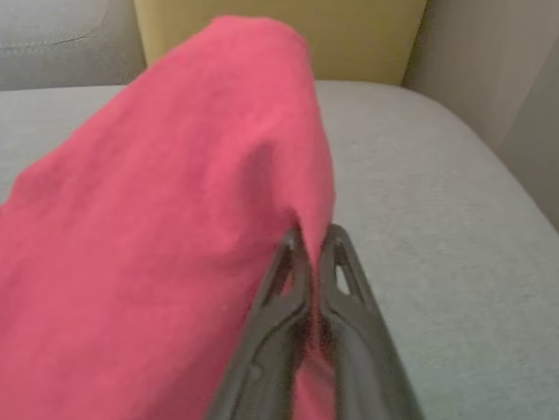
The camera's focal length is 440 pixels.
Input: So how far away from us is the spot at <441, 366> in this picture?
Output: roughly 8.2 inches
Input: What's the depth of the spot at <469, 411> in this frame?
Output: roughly 7.6 inches
Input: Of the spot at <88, 37> and the spot at <375, 104>, which sits deeper in the scene?
Output: the spot at <88, 37>
